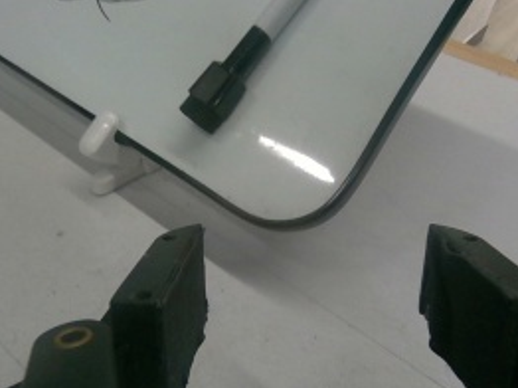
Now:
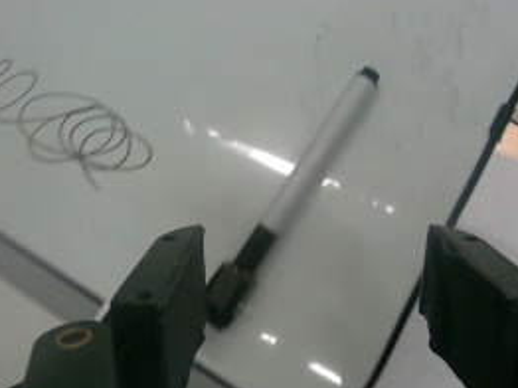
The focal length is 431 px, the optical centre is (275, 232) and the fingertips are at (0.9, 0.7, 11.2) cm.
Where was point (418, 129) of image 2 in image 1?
out of view
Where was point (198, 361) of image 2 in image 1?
[181, 169]
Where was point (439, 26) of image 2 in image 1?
out of view
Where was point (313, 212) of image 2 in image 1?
[303, 31]
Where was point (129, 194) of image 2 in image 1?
[137, 22]
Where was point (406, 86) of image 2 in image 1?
out of view
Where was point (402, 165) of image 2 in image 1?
out of view
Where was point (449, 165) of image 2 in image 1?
out of view
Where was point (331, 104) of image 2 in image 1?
out of view
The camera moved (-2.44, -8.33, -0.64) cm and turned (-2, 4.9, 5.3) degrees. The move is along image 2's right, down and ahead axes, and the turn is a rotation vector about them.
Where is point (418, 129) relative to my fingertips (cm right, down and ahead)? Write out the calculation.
Same point in image 1: out of view, so can't triangulate
Estimated depth ≈ 17.0 cm
Right of the camera = (x − centre x) × depth ÷ focal length = (418 − 275) × 17.0 ÷ 431 = 5.6 cm
Down from the camera = (y − centre y) × depth ÷ focal length = (129 − 232) × 17.0 ÷ 431 = -4.1 cm
Offset = (right, down, depth) − fingertips = (5.6, -4.1, 17.0) − (0.9, 0.7, 11.2) = (4.7, -4.8, 5.8) cm
Between the fingers? no
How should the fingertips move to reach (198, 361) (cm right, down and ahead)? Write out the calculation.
Same point in image 1: (181, 169)
Lens distortion: small
With the camera's turn undone = (181, 169) rotated by (2, -4.9, -5.3) degrees = (135, 163)
Shift in y = 163 − 361 = -198 px
Pixels from centre = 163 − 232 = -69 px
Depth = (focal length × move down − pixels from centre × move ahead) ÷ shift = (431 × (-8.33) − (-69) × (-0.64)) ÷ (-198) = (-3590.23 − 44.16) ÷ (-198) = -3634.39 ÷ (-198) = 18.4 cm
Right of the camera = (x − centre x) × depth ÷ focal length = (198 − 275) × 18.4 ÷ 431 = -3.3 cm
Down from the camera = (y − centre y) × depth ÷ focal length = (361 − 232) × 18.4 ÷ 431 = 5.5 cm
Offset = (right, down, depth) − fingertips = (-3.3, 5.5, 18.4) − (0.9, 0.7, 11.2) = (-4.2, 4.8, 7.2) cm
Between the fingers? no
